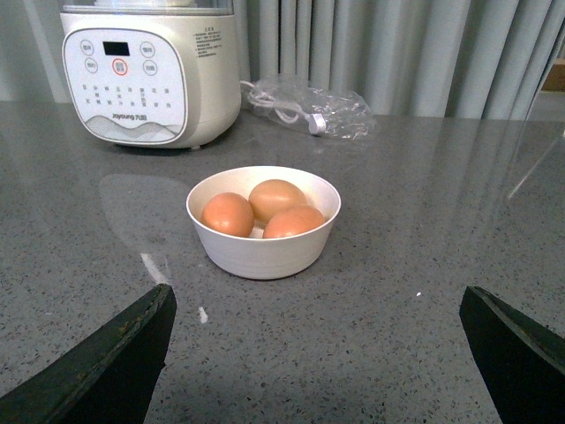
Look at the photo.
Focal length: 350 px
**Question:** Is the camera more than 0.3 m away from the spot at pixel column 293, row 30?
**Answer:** Yes

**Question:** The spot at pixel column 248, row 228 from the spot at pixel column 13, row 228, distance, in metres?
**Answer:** 0.224 m

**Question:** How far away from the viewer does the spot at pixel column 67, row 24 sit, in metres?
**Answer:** 0.401 m

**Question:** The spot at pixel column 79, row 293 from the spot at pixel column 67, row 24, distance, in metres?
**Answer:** 0.333 m

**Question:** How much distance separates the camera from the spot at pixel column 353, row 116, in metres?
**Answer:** 0.548 m

